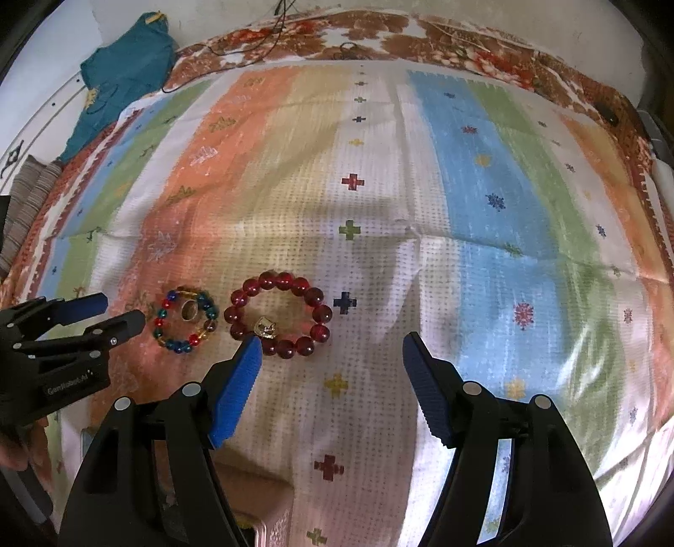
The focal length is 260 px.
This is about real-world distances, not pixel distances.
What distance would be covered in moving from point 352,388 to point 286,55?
0.626 m

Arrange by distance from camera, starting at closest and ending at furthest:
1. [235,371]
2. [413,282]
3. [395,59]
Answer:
[235,371] → [413,282] → [395,59]

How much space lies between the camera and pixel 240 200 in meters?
0.228

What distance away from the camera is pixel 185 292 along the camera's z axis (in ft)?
0.638

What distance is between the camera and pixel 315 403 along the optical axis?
0.153m

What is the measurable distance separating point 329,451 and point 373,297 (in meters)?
0.109

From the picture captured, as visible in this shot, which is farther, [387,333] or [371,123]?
[371,123]

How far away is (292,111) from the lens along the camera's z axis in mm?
292

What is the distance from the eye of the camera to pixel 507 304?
0.166 meters

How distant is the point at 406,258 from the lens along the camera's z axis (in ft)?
0.606

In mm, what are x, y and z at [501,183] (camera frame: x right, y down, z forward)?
(174, -97, 221)

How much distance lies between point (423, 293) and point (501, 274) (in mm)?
71

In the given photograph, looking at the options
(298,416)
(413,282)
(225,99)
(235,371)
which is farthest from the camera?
(225,99)

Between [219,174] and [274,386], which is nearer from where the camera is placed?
[274,386]

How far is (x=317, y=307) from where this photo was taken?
0.174 metres

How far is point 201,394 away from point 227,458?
121mm

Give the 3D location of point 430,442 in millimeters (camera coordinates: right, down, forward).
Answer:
(59, 106, 131)

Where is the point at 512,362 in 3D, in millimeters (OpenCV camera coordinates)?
(130, 64, 151)

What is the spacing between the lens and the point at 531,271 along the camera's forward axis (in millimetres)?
176

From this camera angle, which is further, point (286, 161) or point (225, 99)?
point (225, 99)

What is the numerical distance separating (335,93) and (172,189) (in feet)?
0.845

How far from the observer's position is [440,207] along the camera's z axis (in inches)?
8.16

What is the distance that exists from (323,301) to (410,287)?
62 millimetres
